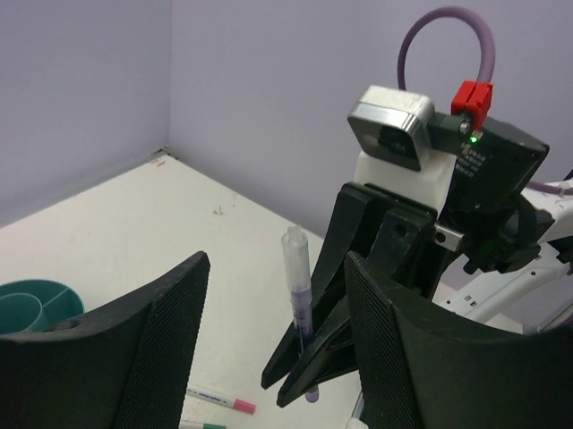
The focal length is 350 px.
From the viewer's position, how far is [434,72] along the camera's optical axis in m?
0.62

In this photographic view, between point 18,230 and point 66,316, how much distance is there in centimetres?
27.9

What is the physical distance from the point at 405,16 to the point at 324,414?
66.8 centimetres

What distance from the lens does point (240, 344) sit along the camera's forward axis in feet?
1.90

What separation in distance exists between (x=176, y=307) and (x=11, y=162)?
73.8 cm

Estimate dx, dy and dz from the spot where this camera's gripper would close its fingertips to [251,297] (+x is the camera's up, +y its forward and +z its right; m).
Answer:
(-0.127, 0.513, -0.069)

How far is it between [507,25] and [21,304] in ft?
2.63

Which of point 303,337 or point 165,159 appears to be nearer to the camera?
point 303,337

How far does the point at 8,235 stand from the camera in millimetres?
637

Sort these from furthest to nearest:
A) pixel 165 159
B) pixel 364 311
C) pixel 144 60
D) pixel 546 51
pixel 165 159 → pixel 144 60 → pixel 546 51 → pixel 364 311

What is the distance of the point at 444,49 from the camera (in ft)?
1.96

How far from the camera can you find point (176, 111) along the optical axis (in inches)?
37.12

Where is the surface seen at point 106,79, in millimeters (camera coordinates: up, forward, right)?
(293, 738, -397)

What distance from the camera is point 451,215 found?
259 mm

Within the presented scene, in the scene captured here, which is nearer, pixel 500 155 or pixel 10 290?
pixel 500 155

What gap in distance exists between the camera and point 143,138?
918 millimetres

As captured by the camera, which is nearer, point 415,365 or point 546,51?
point 415,365

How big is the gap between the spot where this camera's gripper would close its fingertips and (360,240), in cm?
7.7

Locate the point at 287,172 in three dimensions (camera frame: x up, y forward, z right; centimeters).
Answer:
(10.9, 86.3, -1.1)

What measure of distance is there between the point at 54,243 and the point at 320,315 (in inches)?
25.29

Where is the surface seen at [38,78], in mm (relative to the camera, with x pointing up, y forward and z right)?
(250, 620, -455)

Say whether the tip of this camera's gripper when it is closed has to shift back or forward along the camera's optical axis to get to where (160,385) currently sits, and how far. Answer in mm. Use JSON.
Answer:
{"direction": "back", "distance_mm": 52}

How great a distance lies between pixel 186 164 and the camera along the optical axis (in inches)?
39.57

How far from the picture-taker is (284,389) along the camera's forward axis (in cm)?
18.4

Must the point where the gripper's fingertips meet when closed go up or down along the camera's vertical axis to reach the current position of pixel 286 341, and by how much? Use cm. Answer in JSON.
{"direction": "down", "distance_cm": 4.6}

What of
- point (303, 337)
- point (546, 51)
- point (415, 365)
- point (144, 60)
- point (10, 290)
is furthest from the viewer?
point (144, 60)

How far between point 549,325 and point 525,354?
85.8 centimetres
